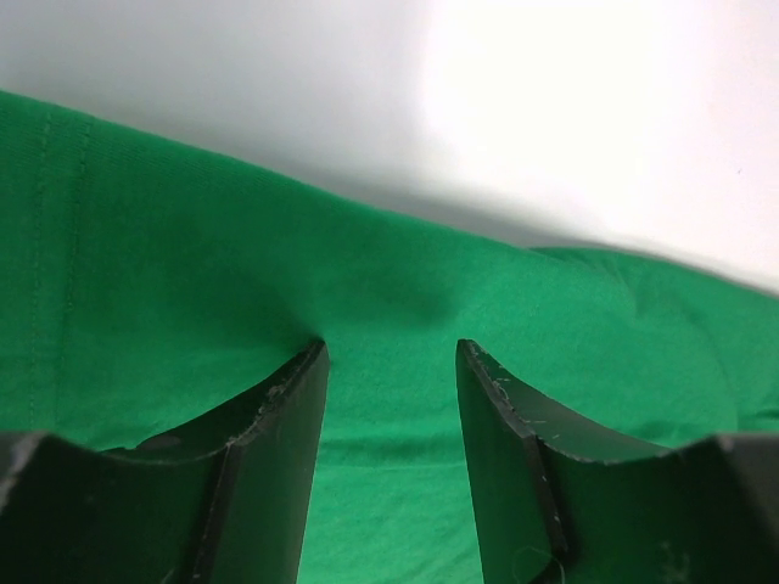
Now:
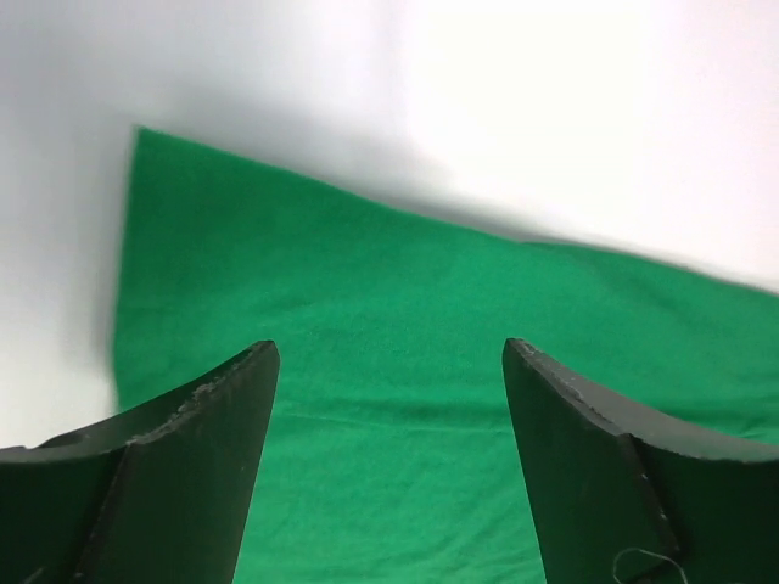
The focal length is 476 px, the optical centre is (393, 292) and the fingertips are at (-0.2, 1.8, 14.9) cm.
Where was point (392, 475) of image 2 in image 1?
[365, 511]
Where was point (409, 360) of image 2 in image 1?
[393, 393]
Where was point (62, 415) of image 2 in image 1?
out of view
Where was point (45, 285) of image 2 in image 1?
out of view
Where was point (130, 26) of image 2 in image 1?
out of view
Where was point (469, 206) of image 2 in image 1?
[482, 202]
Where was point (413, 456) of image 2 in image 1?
[390, 491]
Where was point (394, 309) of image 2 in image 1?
[378, 335]
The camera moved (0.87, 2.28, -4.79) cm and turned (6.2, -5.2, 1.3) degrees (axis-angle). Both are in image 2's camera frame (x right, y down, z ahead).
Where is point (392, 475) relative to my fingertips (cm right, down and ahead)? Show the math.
Match in image 1: (365, 511)
Lens distortion: small
Corrected for the turn = (365, 511) rotated by (-6.2, 5.2, -1.3) degrees = (414, 577)
Parallax in y = 577 - 475 = 102 px
Pixels from centre = 577 - 292 = 285 px
Depth = (focal length · move down - pixels from centre · move ahead) / parallax = (476 · 2.28 - 285 · (-4.79)) / 102 = (1085.28 - (-1365.15)) / 102 = 2450.43 / 102 = 24.0 cm
Right of the camera = (x - centre x) · depth / focal length = (392 - 393) · 24.0 / 476 = -0.1 cm
Down from the camera = (y - centre y) · depth / focal length = (475 - 292) · 24.0 / 476 = 9.2 cm
From the fingertips = (right, down, depth) - fingertips = (-0.1, 9.2, 24.0) - (-0.2, 1.8, 14.9) = (0.1, 7.4, 9.1) cm
Between the fingers? no
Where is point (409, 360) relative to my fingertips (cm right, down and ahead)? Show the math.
Match in image 1: (393, 393)
Lens distortion: small
Corrected for the turn = (393, 393) rotated by (-6.2, 5.2, -1.3) degrees = (440, 448)
Parallax in y = 448 - 360 = 88 px
Pixels from centre = 448 - 292 = 156 px
Depth = (focal length · move down - pixels from centre · move ahead) / parallax = (476 · 2.28 - 156 · (-4.79)) / 88 = (1085.28 - (-747.24)) / 88 = 1832.52 / 88 = 20.8 cm
Right of the camera = (x - centre x) · depth / focal length = (409 - 393) · 20.8 / 476 = 0.7 cm
Down from the camera = (y - centre y) · depth / focal length = (360 - 292) · 20.8 / 476 = 3.0 cm
From the fingertips = (right, down, depth) - fingertips = (0.7, 3.0, 20.8) - (-0.2, 1.8, 14.9) = (0.9, 1.2, 5.9) cm
Between the fingers? no
